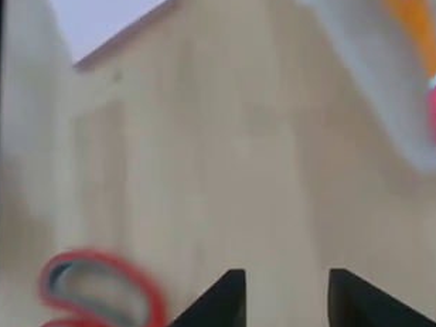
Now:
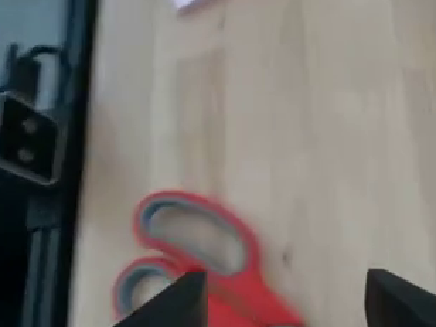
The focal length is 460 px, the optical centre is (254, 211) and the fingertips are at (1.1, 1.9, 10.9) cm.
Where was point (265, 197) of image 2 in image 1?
[166, 250]
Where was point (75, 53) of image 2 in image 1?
out of view
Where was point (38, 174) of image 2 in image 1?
out of view
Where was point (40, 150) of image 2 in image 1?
out of view
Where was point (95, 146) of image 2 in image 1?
[2, 205]
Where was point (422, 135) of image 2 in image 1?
[309, 176]
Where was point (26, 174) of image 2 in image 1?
out of view
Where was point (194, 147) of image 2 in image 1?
[97, 205]
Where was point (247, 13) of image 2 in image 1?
[141, 63]
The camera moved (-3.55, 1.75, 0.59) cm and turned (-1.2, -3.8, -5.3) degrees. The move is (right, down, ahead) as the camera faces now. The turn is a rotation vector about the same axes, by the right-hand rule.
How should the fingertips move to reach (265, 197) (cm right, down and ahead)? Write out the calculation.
Match in image 1: (166, 250)
Lens distortion: small
Corrected for the turn = (166, 250) rotated by (1.2, 3.8, 5.3) degrees = (195, 233)
Parallax in x = 195 - 265 = -70 px
Pixels from centre = 195 - 254 = -59 px
Depth = (focal length * move right - pixels from centre * move ahead) / parallax = (460 * (-3.55) - (-59) * 0.59) / (-70) = (-1633 - (-34.81)) / (-70) = -1598.19 / (-70) = 22.8 cm
Right of the camera = (x - centre x) * depth / focal length = (265 - 254) * 22.8 / 460 = 0.5 cm
Down from the camera = (y - centre y) * depth / focal length = (197 - 211) * 22.8 / 460 = -0.7 cm
Offset = (right, down, depth) - fingertips = (0.5, -0.7, 22.8) - (1.1, 1.9, 10.9) = (-0.6, -2.6, 11.9) cm
Would the fingertips close on that exact spot? no
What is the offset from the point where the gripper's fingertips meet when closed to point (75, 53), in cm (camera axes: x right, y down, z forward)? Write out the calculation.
Match in image 1: out of view, so can't triangulate
Estimated depth: about 29.7 cm
Right of the camera = (x - centre x) * depth / focal length = (75 - 254) * 29.7 / 460 = -11.6 cm
Down from the camera = (y - centre y) * depth / focal length = (53 - 211) * 29.7 / 460 = -10.2 cm
Offset = (right, down, depth) - fingertips = (-11.6, -10.2, 29.7) - (1.1, 1.9, 10.9) = (-12.7, -12.1, 18.8) cm
Would the fingertips close on that exact spot? no
